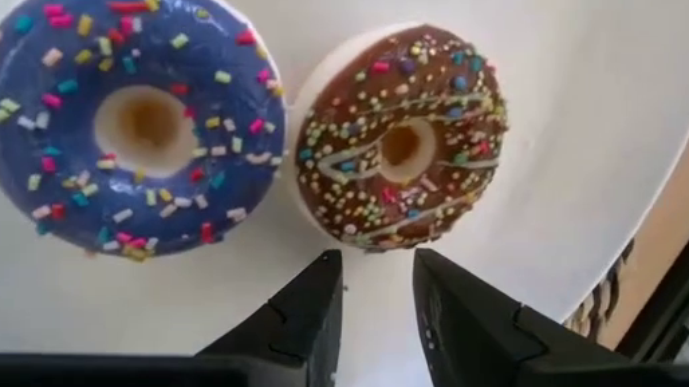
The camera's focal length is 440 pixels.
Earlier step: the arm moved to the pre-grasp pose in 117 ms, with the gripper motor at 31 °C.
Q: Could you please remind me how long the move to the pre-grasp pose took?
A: The move to the pre-grasp pose took 117 ms.
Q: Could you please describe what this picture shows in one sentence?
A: Two ring donuts, or realistic models of them, one with a blue top and one with a brown top, sit on a white plate in front of a black gripper.
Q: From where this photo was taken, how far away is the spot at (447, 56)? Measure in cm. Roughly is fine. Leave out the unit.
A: 9
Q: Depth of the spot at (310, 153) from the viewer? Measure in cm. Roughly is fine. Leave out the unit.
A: 9
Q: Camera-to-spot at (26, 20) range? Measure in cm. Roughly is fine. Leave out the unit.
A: 6
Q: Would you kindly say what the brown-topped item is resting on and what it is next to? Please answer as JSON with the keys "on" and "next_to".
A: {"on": "white plate", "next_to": "blue-topped donut"}
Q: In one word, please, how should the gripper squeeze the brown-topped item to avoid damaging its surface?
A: Gently
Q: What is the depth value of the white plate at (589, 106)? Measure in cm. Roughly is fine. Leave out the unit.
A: 12
